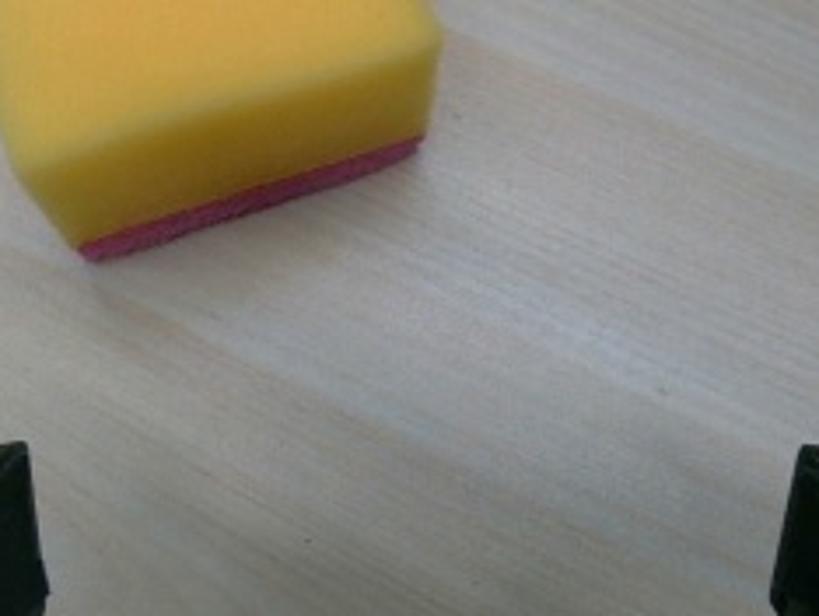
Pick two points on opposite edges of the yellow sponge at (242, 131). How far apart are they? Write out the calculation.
Actual size ≈ 7.0 cm
Edge pixels: (1, 131), (425, 131)
Apparent size = 425 − 1 = 424 px
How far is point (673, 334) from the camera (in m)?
0.138
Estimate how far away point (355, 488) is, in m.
0.132
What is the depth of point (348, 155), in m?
0.135
